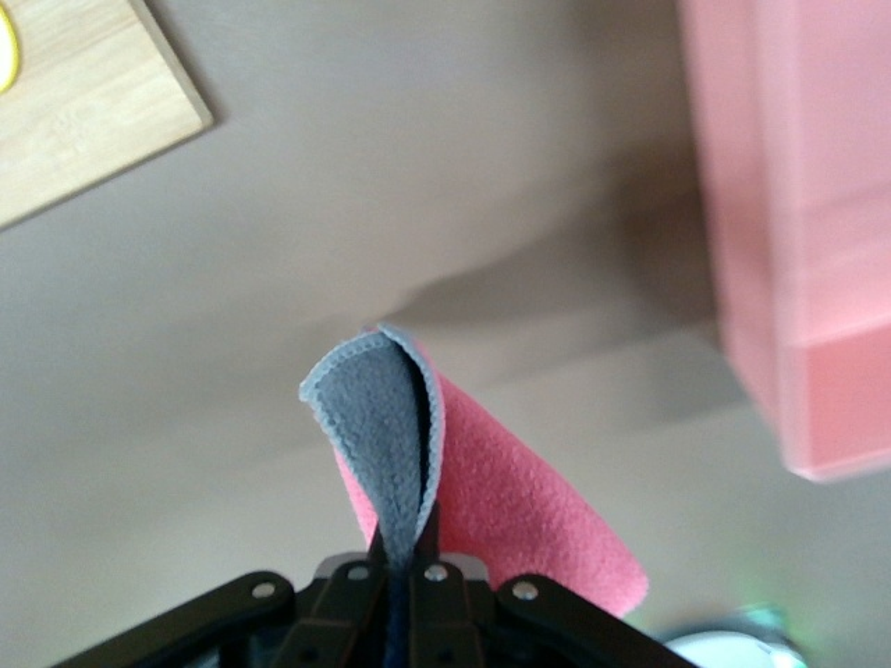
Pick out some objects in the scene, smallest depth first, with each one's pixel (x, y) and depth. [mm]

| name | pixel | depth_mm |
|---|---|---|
| wooden cutting board | [99, 91] | 272 |
| pink plastic container | [791, 99] | 294 |

